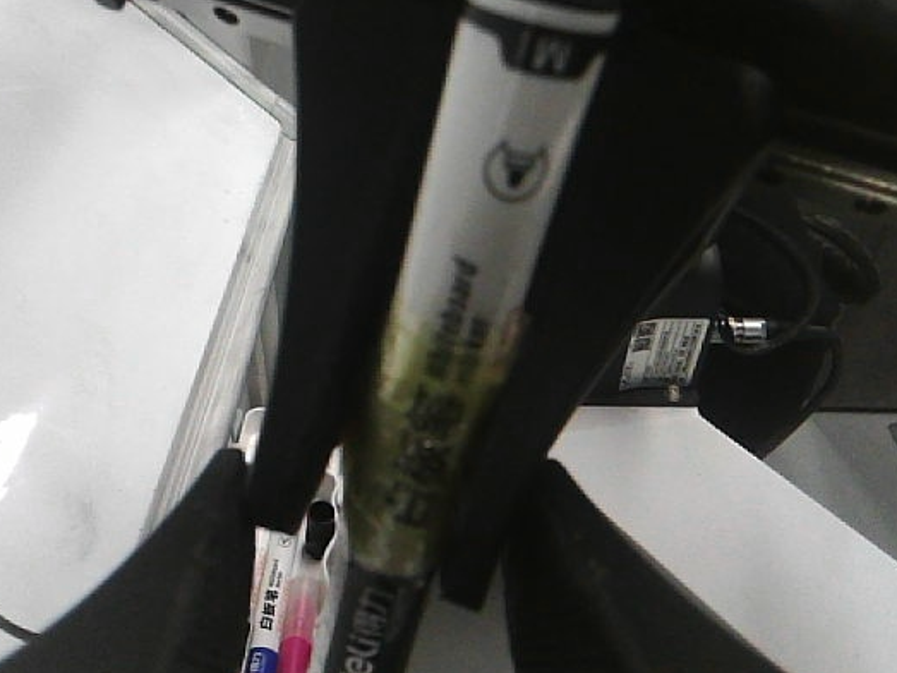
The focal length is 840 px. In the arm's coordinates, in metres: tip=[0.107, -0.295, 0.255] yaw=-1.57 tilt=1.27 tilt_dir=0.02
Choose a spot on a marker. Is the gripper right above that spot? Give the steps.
Marker: at (541, 19)
Spot straight below the gripper: (384, 516)
Offset right in the picture ≈ 0.016 m
Offset up in the picture ≈ 0.006 m
Picture right, in the arm's axes = (cos(yaw), sin(yaw)) = (cos(-1.57), sin(-1.57)) = (0.001, -1.000)
Picture up, in the arm's axes = (-sin(yaw), cos(yaw)) = (1.000, 0.001)
Move = offset right × picture right + offset up × picture up = 0.016 × (0.001, -1.000) + 0.006 × (1.000, 0.001) = (0.006, -0.016) m
Goal = tip + move = (0.107, -0.295) + (0.006, -0.016) = (0.113, -0.311) m
Length of the move = √(0.006² + (-0.016)²) = 0.017 m
Lined up (within 0.02 m)? 0.017 < 0.02, so yes
